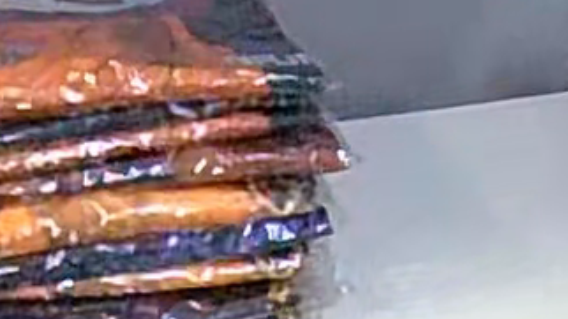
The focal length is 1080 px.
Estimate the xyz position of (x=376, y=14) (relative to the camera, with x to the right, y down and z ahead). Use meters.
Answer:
(0.066, -0.103, 0.762)

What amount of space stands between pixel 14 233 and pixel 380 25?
1.105 feet

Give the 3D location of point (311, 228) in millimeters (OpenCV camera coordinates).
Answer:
(15, 38, 593)

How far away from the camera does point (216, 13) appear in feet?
2.077

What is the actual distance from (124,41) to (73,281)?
0.126m

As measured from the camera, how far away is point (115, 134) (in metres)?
0.544

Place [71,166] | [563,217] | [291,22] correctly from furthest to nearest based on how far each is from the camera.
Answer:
[291,22] > [563,217] > [71,166]

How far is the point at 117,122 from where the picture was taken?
542 mm

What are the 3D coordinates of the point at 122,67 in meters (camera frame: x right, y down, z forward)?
(-0.078, -0.044, 0.522)

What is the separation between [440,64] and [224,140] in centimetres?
27.8

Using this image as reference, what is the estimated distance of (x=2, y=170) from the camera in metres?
0.529

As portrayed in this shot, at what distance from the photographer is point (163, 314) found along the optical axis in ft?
1.904

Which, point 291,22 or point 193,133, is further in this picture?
point 291,22

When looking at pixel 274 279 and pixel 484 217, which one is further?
pixel 484 217

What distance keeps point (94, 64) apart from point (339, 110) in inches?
11.27

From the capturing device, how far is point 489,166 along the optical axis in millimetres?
722

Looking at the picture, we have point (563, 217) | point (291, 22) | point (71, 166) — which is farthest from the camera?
point (291, 22)

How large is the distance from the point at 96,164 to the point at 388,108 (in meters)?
0.301

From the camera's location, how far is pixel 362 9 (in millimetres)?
758

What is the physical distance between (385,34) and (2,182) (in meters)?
0.332

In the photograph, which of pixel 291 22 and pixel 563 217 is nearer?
pixel 563 217

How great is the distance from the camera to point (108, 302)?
56.9cm

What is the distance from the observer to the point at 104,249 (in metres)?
0.560
